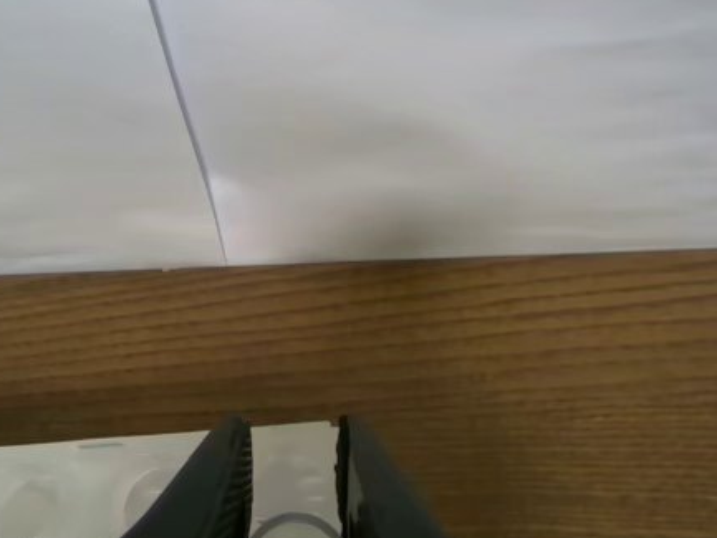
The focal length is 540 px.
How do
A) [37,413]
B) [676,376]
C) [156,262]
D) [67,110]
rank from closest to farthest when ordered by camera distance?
1. [67,110]
2. [37,413]
3. [676,376]
4. [156,262]

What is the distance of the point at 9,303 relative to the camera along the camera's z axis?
26.6 cm

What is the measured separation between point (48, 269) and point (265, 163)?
141 mm

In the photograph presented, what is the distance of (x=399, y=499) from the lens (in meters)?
0.067

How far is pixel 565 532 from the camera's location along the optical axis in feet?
0.682

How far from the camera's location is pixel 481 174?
24.9 centimetres

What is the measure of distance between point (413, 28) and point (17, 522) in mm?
191

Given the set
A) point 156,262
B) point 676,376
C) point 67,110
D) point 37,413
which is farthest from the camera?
point 156,262

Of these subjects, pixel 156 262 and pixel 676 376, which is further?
pixel 156 262

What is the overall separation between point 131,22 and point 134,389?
0.501 ft

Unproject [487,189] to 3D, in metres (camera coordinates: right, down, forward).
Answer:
(0.058, -0.036, 0.256)

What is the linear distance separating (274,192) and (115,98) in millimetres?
78

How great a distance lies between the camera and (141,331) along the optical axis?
254mm

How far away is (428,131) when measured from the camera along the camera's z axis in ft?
0.753

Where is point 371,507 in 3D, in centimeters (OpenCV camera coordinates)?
(0.1, 2.8, 6.4)

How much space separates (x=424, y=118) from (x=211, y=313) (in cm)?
13.4

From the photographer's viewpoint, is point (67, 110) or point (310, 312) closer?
point (67, 110)

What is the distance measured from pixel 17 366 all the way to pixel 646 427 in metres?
0.282

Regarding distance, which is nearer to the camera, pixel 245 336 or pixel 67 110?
pixel 67 110

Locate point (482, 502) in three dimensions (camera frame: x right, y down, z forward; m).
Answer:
(0.047, 0.090, 0.213)

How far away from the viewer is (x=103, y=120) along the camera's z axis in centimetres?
20.9

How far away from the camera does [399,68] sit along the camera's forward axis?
206mm

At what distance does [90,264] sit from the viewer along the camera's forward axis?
27.2 cm
